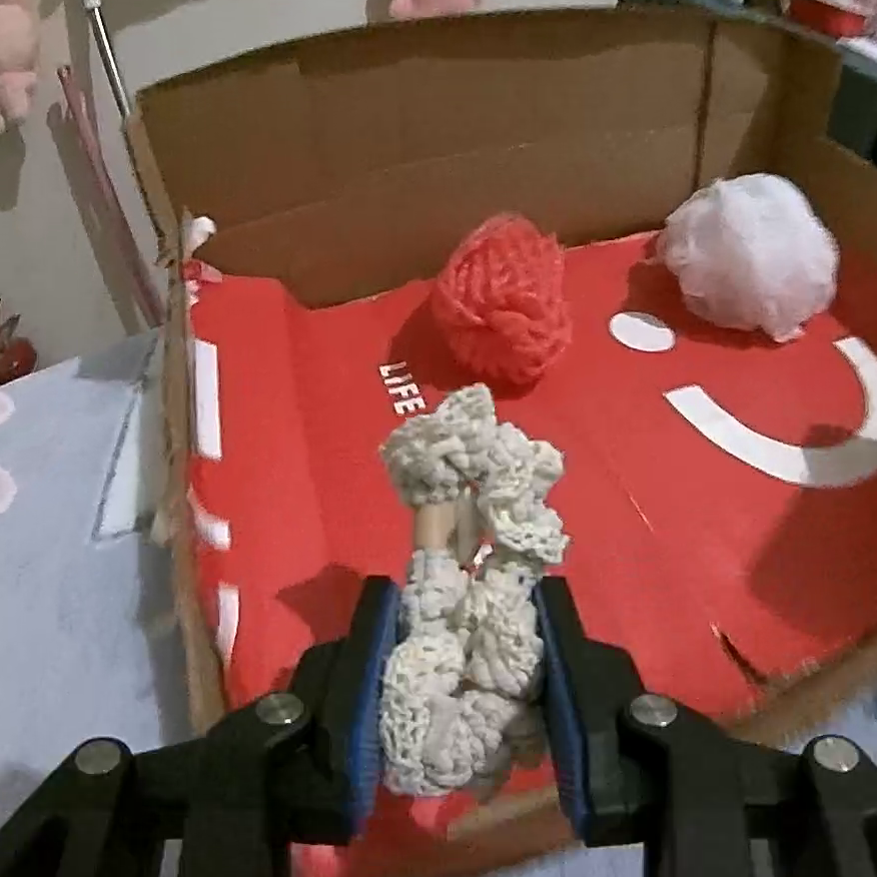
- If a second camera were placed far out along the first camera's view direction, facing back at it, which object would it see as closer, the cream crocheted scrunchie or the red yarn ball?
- the red yarn ball
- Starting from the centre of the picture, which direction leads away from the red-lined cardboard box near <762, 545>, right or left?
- left
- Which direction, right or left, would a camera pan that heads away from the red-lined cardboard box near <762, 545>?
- left
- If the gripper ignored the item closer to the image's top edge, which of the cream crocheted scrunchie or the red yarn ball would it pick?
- the cream crocheted scrunchie
